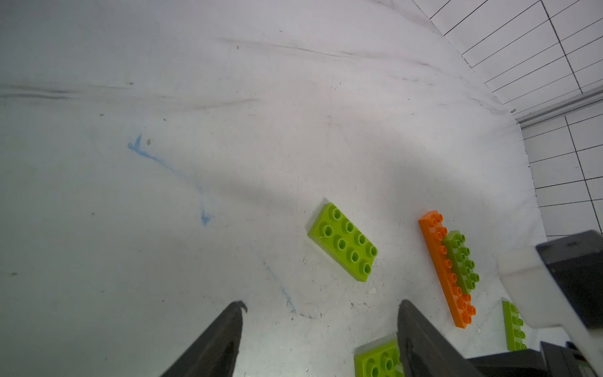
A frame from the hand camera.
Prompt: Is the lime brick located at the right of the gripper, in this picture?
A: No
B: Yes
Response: B

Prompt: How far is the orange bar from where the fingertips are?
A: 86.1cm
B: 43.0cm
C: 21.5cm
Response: C

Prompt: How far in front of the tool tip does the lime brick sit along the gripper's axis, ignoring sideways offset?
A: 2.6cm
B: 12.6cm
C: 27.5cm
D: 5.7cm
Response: B

